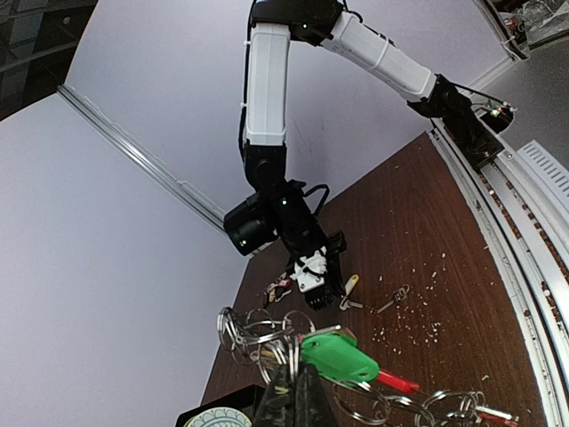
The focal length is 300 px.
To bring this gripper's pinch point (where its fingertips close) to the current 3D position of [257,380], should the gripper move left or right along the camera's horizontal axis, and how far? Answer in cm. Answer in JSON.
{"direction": "left", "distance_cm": 7.2}

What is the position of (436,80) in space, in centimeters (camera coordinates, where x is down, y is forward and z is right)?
(-23.5, 42.1, 23.9)

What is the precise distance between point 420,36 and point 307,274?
601 mm

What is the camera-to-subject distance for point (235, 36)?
0.638m

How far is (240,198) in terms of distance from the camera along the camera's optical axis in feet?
3.153

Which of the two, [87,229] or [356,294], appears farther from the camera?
[87,229]

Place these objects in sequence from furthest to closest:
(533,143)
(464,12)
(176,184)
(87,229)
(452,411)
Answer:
(176,184) → (87,229) → (464,12) → (533,143) → (452,411)

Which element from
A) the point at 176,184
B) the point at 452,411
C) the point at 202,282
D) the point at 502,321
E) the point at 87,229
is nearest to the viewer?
the point at 452,411

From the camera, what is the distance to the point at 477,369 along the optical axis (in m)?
0.252

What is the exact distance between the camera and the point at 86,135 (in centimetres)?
79.2

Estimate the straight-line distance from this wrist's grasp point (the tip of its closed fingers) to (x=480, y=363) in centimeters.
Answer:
27.6

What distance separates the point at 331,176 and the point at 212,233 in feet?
1.465

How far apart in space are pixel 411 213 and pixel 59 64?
3.573 metres

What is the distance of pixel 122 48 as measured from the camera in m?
0.674

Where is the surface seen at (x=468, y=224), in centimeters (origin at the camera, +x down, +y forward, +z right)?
(0.4, 39.4, 26.2)

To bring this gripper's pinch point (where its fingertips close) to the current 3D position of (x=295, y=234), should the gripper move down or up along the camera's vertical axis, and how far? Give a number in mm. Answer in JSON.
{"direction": "up", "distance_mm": 34}

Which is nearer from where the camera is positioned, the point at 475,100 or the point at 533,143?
the point at 533,143

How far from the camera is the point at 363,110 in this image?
0.694 m

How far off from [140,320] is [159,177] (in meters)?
0.483

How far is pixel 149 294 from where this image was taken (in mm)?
716

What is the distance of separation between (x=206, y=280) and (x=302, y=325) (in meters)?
0.427

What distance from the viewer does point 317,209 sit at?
74.6 cm

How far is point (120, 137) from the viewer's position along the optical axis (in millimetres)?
857

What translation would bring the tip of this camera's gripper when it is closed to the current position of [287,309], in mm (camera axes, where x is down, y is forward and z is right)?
(138, 542, -13)

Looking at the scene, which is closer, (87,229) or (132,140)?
(87,229)

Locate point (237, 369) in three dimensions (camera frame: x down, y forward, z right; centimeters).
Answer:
(33.4, 61.6, -12.5)

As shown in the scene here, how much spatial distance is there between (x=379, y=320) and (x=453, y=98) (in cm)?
38.3
